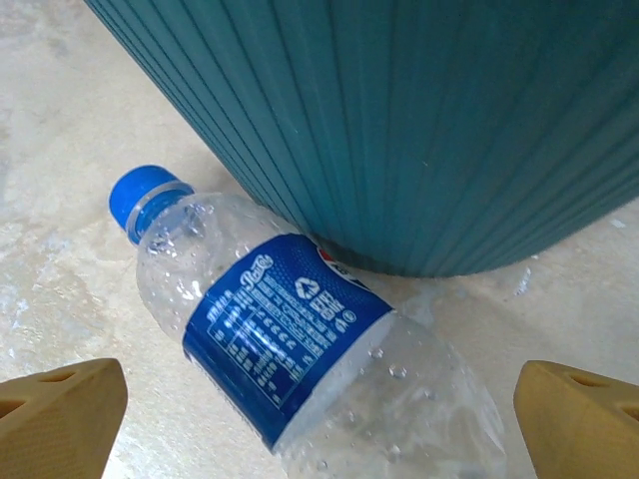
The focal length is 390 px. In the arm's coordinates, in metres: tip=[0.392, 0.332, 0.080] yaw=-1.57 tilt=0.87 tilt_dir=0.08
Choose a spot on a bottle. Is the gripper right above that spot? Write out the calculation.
Bottle: pixel (319, 349)
Going straight down, the gripper lands at: (322, 380)
Gap right in the picture ≈ -0.001 m
Gap up in the picture ≈ 0.008 m
Picture right, in the arm's axes = (cos(yaw), sin(yaw)) = (cos(-1.57), sin(-1.57)) = (0.001, -1.000)
Picture up, in the arm's axes = (-sin(yaw), cos(yaw)) = (1.000, 0.001)
Move = gap right × picture right + gap up × picture up = -0.001 × (0.001, -1.000) + 0.008 × (1.000, 0.001) = (0.008, 0.001) m
New position = tip + move = (0.392, 0.332) + (0.008, 0.001) = (0.400, 0.333) m
Distance to move = √(0.008² + 0.001²) = 0.008 m
Lined up (within 0.02 m)? 0.008 < 0.02, so yes
